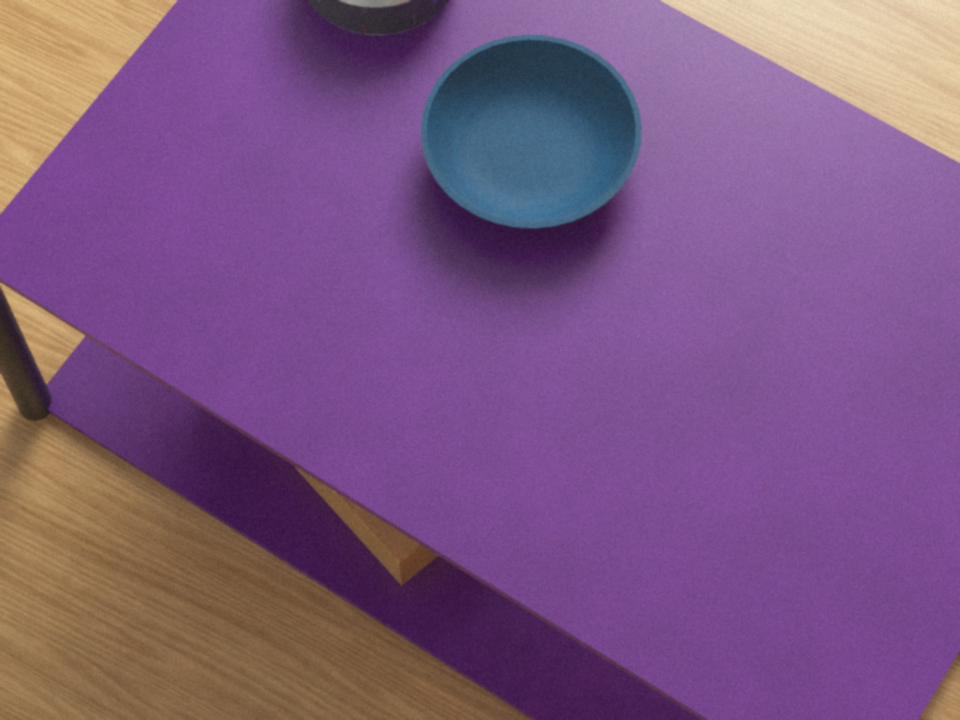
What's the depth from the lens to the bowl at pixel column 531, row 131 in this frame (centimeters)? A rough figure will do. 118
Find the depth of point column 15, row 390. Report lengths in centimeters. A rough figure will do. 129
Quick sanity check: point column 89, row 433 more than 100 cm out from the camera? Yes.
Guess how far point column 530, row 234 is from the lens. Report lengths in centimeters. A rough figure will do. 116
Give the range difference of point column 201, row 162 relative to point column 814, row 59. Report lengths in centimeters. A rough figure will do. -24
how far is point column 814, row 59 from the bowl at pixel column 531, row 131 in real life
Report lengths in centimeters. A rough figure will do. 30
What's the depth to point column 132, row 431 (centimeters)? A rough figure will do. 132
